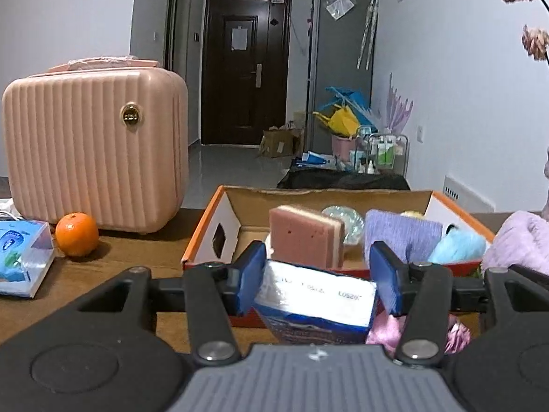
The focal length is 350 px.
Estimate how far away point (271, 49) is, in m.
4.476
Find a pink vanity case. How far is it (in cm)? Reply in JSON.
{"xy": [95, 150], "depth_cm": 40.2}
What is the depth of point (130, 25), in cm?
224.1
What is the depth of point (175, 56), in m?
3.597
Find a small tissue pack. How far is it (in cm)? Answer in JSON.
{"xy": [316, 301], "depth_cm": 13.6}
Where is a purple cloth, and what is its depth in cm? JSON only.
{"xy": [403, 232], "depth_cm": 36.7}
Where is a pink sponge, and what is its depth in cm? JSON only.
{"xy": [304, 235], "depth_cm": 31.6}
